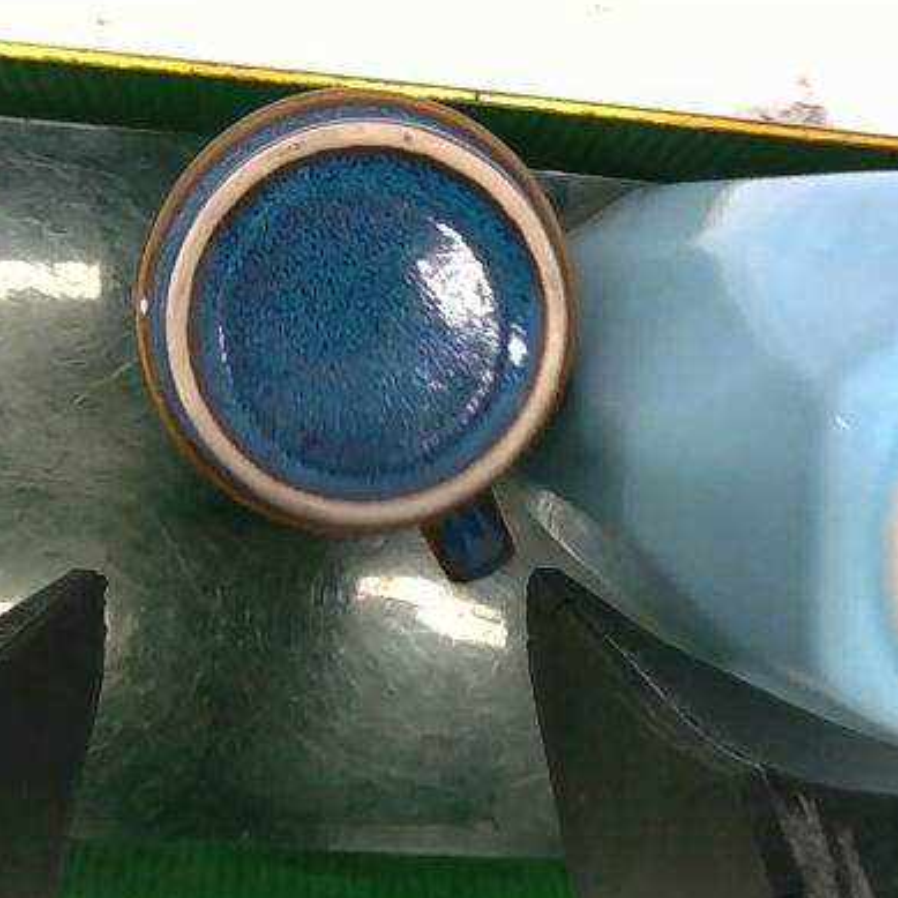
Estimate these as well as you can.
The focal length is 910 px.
A sideways reach starts at the pale blue cup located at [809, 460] and ends at the blue mug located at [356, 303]. Which image direction is that, right or left?
A: left
B: right
A
To swap the pale blue cup and the blue mug, which way should someone at the camera slide the pale blue cup, right or left?
A: right
B: left
B
